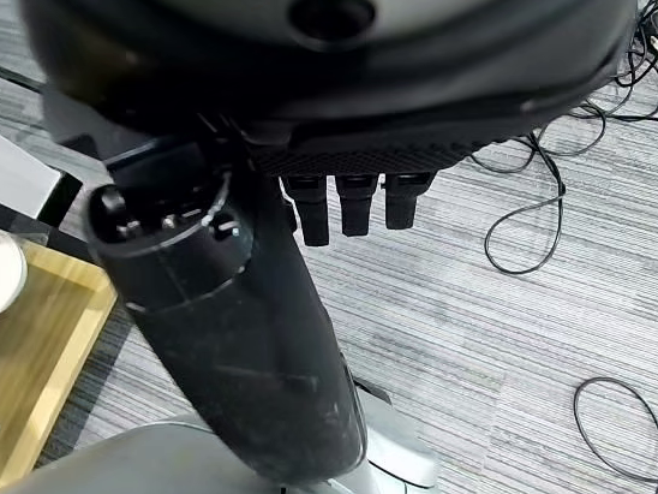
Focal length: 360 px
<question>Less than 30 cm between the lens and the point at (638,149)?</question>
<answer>No</answer>
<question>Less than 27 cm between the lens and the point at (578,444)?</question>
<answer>No</answer>
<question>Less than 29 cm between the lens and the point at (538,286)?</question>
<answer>No</answer>
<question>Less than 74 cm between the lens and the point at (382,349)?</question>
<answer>Yes</answer>
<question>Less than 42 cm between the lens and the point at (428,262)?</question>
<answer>No</answer>
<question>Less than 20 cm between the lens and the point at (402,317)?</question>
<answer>No</answer>
